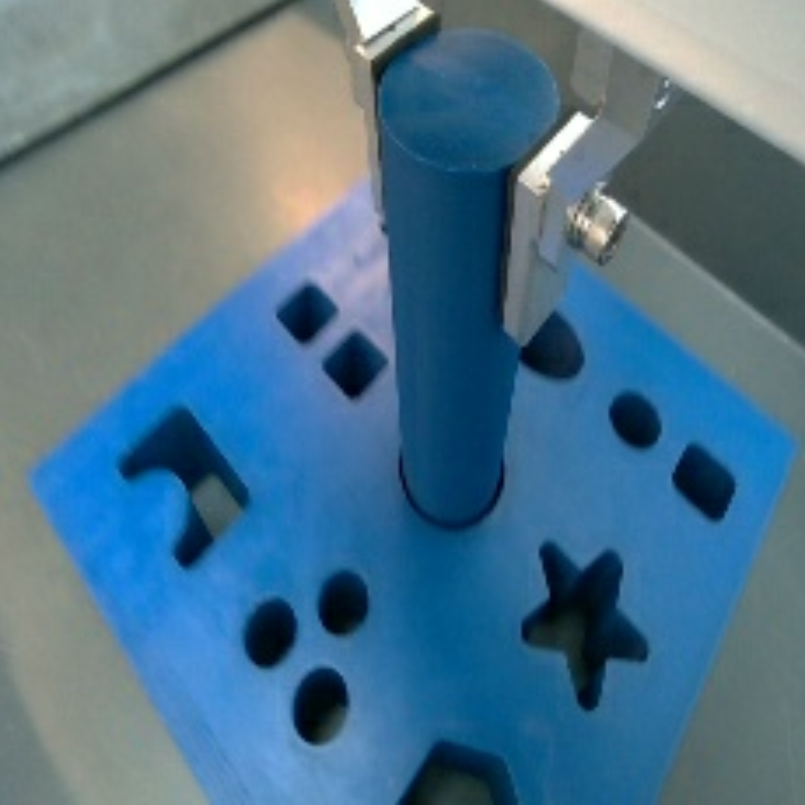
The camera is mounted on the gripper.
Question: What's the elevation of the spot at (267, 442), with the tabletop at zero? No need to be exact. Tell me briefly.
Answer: The spot at (267, 442) is 5 centimetres above the tabletop.

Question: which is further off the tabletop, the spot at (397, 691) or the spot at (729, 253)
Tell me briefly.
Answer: Of the spot at (397, 691) and the spot at (729, 253), the spot at (397, 691) is higher.

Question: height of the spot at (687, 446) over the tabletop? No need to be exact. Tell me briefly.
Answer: Relative to the tabletop, the height of the spot at (687, 446) is 5 centimetres.

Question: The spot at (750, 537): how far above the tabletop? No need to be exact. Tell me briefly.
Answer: The spot at (750, 537) is 5 centimetres above the tabletop.

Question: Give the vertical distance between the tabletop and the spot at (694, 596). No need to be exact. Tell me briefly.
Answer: The spot at (694, 596) is 5 centimetres above the tabletop.

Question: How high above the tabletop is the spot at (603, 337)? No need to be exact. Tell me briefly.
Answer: The spot at (603, 337) is 5 centimetres above the tabletop.

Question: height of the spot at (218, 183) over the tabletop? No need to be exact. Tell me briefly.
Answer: Relative to the tabletop, the height of the spot at (218, 183) is 0 centimetres.

